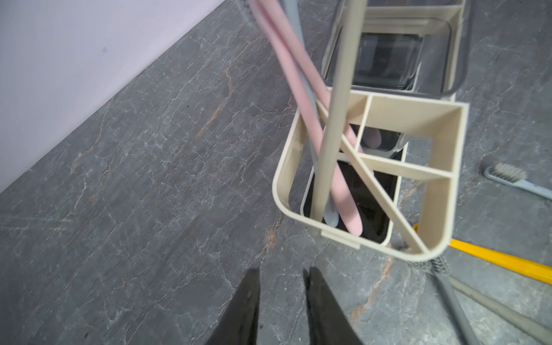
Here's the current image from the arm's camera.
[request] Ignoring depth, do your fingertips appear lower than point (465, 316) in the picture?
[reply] no
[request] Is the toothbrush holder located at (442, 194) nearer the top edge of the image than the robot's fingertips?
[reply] yes
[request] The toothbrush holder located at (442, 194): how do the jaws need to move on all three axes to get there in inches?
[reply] 2.9 right; 1.6 up; 0.4 forward
